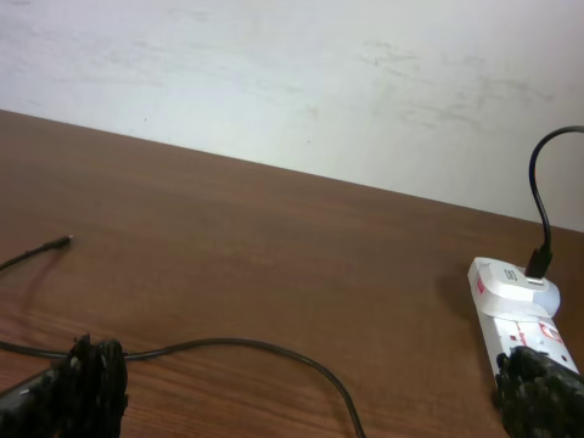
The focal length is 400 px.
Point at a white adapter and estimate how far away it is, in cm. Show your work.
Location: (515, 298)
Endpoints: (481, 326), (557, 308)
Size in the image = sqrt((557 - 481)^2 + (326 - 308)^2) = 78 px
Physical size: about 6.6 cm
Depth = focal length * physical size / size in the image = 400 * 6.6 / 78 = 33.8 cm
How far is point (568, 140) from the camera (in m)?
0.56
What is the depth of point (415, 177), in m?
0.61
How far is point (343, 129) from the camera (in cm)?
59.4
